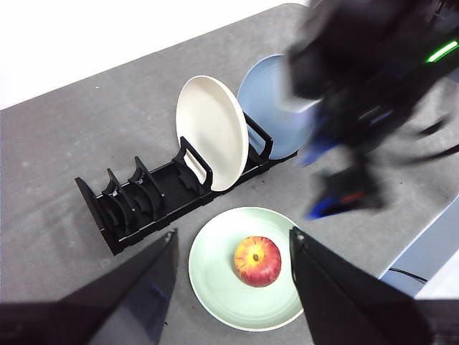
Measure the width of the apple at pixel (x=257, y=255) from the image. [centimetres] 6.8 cm
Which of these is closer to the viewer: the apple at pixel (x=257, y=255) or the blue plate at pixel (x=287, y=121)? the apple
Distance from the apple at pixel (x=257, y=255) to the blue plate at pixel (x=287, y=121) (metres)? 0.277 m
